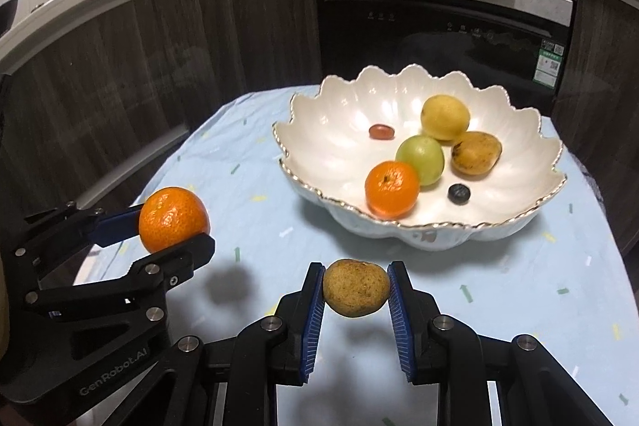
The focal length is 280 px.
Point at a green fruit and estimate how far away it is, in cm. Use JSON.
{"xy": [420, 153], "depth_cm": 24.6}
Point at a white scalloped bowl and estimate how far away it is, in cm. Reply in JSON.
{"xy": [315, 137], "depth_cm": 29.8}
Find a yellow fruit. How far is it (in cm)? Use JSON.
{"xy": [445, 118], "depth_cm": 29.1}
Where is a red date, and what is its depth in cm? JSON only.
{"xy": [380, 132], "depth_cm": 32.4}
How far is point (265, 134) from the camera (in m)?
0.36
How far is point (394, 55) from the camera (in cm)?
56.9
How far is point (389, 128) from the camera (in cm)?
32.2
